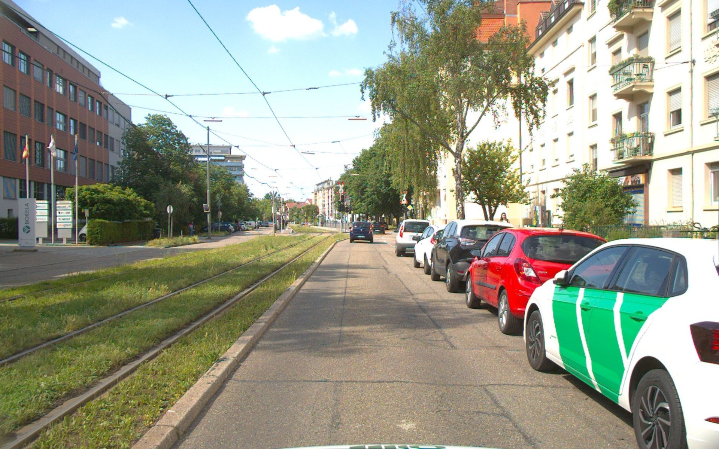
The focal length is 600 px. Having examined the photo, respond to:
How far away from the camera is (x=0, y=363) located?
6423mm

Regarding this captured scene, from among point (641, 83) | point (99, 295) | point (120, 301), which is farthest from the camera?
point (641, 83)

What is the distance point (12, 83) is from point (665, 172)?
59.9 meters

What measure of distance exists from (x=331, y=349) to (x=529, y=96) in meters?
19.6

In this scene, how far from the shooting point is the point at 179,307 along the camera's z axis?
34.4 ft

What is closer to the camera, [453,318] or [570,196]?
[453,318]

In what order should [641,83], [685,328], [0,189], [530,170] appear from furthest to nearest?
[0,189] > [530,170] > [641,83] > [685,328]

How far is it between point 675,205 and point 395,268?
555 inches

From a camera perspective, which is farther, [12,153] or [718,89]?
[12,153]

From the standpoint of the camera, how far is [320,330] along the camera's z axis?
8447mm

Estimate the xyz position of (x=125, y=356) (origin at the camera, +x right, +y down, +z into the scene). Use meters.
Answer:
(-2.63, 1.41, 6.62)

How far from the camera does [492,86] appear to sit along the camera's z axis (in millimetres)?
23094

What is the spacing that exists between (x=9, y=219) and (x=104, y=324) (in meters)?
60.5

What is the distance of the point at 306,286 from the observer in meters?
14.1

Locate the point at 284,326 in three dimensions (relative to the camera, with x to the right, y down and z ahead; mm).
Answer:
(-1175, 1447, 8718)

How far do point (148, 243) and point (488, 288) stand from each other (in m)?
36.6

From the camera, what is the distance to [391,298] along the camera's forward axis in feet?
39.7

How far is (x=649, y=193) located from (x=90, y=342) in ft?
87.8

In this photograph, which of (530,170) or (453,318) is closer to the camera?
(453,318)

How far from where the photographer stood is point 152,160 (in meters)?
68.3

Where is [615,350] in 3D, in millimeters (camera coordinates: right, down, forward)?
(1920, 949, 4642)

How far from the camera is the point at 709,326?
365 cm

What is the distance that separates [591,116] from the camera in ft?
117
